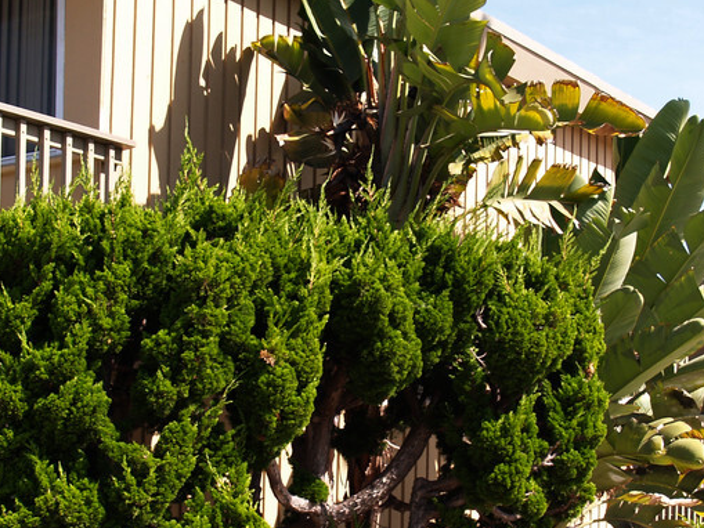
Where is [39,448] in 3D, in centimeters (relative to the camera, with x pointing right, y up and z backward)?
(-145, -86, -681)

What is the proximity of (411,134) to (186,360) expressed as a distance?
3.47 meters

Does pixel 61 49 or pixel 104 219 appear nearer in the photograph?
pixel 104 219

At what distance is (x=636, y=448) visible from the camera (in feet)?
33.4

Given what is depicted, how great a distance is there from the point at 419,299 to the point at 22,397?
7.73ft

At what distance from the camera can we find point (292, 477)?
27.3ft

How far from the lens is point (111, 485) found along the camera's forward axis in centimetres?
679

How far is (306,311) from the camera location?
295 inches

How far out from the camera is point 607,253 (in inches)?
399

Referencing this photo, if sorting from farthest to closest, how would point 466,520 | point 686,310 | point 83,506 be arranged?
point 686,310
point 466,520
point 83,506

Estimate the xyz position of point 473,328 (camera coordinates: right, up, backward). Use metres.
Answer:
(0.69, -0.36, -8.34)

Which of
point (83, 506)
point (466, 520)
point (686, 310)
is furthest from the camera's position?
point (686, 310)

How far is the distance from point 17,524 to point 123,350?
110 cm

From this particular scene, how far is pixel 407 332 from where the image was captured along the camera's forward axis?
784cm

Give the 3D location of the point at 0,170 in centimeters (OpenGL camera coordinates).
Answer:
(-204, 54, -863)

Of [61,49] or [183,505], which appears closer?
[183,505]

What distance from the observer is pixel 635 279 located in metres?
10.6

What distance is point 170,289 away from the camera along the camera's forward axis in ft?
23.6

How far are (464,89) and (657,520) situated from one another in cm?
406

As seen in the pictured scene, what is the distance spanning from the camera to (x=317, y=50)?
34.1 ft

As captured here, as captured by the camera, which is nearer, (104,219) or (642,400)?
(104,219)

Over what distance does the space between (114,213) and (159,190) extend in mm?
2553

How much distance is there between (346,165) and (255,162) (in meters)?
0.74
